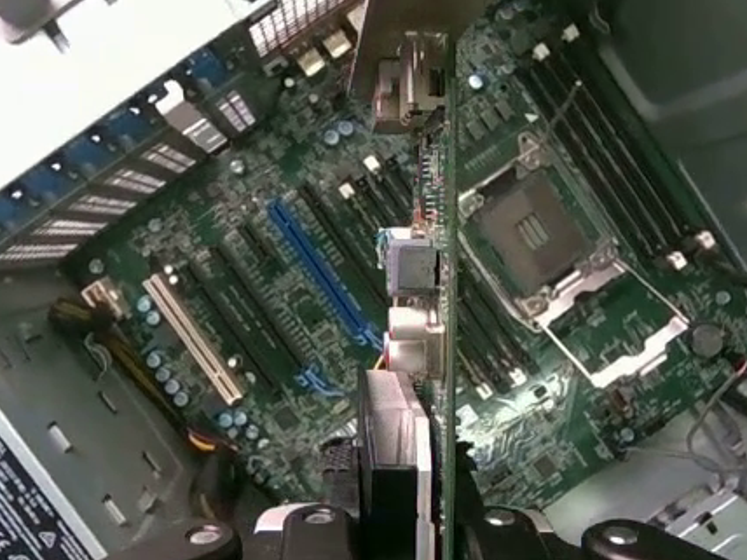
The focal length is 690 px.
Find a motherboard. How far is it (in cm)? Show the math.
Position in the image: (243, 276)
Endpoints: (183, 419), (643, 134)
Apparent size = √((643 - 183)² + (419 - 134)²) = 541 px
Actual size ≈ 31.9 cm
Depth = focal length · actual size / apparent size = 690 · 31.9 / 541 = 40.7 cm
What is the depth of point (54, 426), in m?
0.284
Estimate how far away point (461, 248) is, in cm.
40.5
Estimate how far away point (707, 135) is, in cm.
35.7
